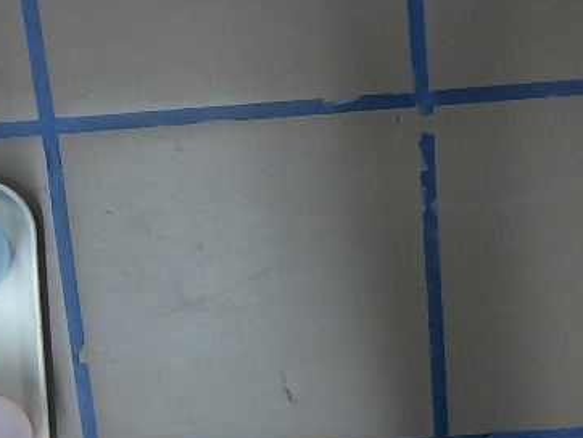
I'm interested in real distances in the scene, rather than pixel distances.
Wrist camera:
| Euclidean the spot at pixel (380, 198)–the spot at pixel (416, 367) | 12cm |
| viewer distance to the spot at pixel (276, 392) | 50cm |
| depth at the spot at pixel (416, 367) | 50cm |
| camera range to the spot at pixel (284, 203) | 47cm |
| the spot at pixel (582, 408) distance to camera | 51cm |
| the spot at pixel (350, 103) depth from viewpoint | 45cm |
